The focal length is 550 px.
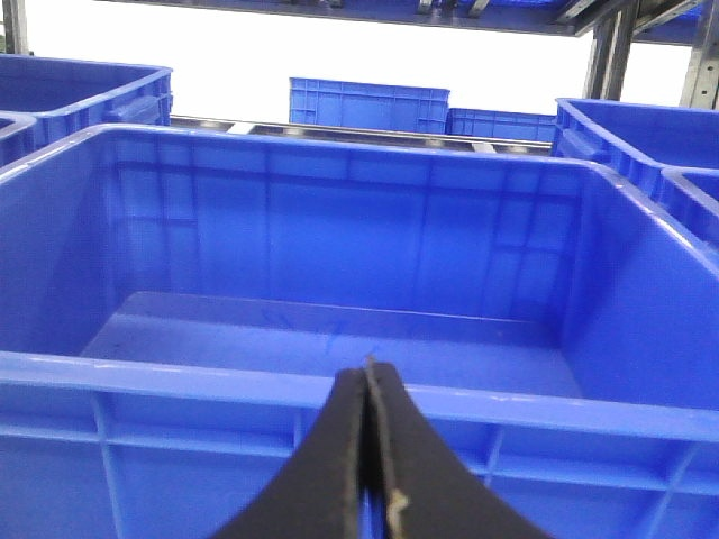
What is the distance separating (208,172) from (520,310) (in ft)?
1.001

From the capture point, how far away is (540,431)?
186 millimetres

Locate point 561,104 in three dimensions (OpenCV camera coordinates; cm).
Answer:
(24.9, -19.3, 69.9)

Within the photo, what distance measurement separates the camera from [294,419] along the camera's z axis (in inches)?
7.40

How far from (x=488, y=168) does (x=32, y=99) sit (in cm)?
66.1

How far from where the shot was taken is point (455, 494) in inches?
2.76

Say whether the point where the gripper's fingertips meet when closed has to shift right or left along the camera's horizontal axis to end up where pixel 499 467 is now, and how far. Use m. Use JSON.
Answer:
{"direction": "right", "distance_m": 0.047}

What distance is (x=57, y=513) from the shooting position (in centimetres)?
21.9

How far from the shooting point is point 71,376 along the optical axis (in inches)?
7.23

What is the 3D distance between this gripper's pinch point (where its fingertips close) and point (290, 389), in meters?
0.072

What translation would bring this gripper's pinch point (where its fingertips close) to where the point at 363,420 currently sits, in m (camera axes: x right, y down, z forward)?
(-0.001, -0.005, -0.025)

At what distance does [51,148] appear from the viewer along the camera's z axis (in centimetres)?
39.4

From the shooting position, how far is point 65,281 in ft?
1.342

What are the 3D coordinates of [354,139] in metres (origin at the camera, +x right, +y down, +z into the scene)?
(-0.018, -0.231, 1.078)

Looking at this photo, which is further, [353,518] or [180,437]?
[180,437]

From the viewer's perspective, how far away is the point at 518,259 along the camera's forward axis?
489 mm

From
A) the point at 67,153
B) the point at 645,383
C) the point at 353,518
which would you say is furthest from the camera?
the point at 67,153

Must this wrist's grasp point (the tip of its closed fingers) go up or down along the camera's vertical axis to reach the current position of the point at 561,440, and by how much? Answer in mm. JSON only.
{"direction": "down", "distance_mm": 30}

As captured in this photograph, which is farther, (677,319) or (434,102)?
(434,102)

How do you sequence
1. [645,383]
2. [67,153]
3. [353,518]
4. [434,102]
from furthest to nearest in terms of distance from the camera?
[434,102]
[67,153]
[645,383]
[353,518]

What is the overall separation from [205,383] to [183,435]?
0.026 m

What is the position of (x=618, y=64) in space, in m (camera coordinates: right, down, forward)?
(0.763, -0.579, 1.664)

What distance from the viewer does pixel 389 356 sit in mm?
459

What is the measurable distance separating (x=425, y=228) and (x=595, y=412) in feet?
1.009

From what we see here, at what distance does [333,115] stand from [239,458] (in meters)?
1.273

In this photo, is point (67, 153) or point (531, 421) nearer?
point (531, 421)

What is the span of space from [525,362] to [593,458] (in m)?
0.278
